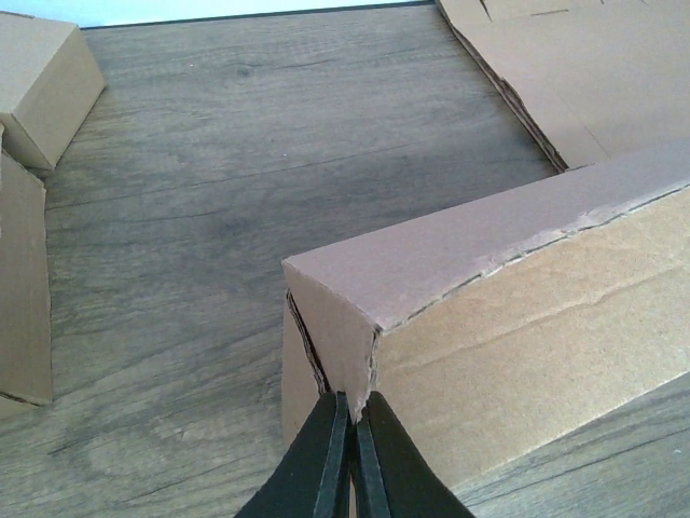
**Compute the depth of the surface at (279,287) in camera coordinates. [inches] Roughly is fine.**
13 in

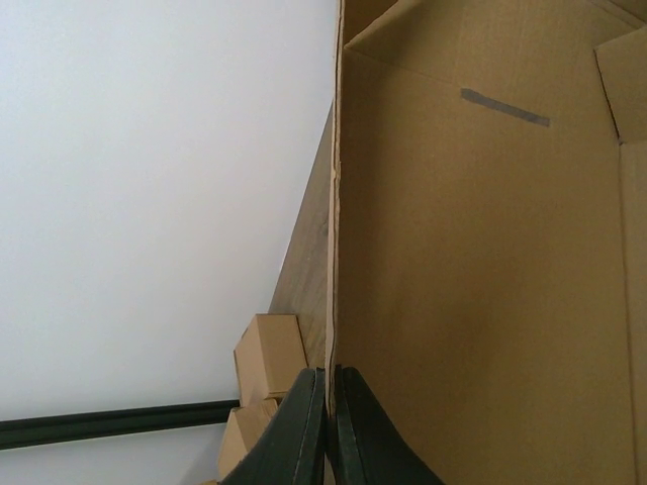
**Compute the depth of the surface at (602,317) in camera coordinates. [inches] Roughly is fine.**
8 in

